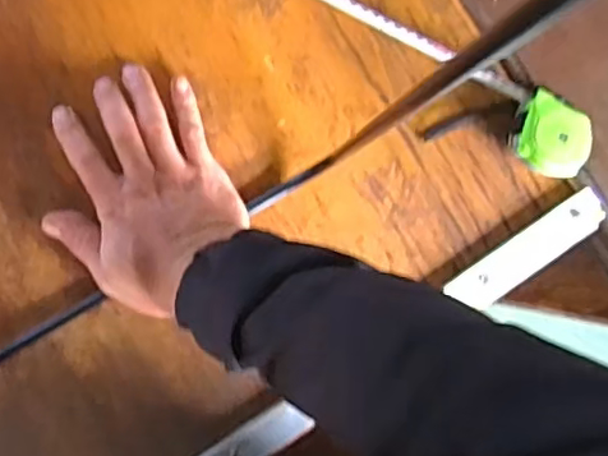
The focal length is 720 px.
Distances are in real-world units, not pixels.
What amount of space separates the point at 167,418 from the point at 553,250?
0.345 meters

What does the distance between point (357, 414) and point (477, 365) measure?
8.8 centimetres

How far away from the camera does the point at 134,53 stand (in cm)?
54.9

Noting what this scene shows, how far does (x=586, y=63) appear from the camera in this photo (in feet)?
2.026

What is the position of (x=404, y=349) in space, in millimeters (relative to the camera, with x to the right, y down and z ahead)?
(45, 55, 344)

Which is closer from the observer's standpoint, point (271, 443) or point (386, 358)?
point (386, 358)

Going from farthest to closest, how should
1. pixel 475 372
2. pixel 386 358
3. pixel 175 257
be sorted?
pixel 175 257, pixel 386 358, pixel 475 372

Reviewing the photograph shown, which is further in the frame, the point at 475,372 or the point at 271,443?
the point at 271,443

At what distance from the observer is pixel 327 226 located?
1.932 ft

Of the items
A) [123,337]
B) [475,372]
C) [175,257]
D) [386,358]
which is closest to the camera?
[475,372]

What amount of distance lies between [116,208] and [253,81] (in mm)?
152

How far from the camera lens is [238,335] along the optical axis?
46.0cm

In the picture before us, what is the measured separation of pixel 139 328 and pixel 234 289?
0.482 feet

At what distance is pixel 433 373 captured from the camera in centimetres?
32.5

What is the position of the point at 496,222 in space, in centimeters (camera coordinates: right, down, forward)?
(15.7, -0.6, 61.3)

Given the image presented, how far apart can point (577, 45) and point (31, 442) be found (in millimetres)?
552

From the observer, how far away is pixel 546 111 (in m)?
0.574

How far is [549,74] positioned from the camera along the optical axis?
2.000ft

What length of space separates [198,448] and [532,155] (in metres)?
0.350

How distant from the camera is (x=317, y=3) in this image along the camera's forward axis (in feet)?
1.862

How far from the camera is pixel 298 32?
57.1 centimetres

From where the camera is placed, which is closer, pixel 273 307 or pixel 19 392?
pixel 273 307

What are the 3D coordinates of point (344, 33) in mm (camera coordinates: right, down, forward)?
(32, -159, 577)
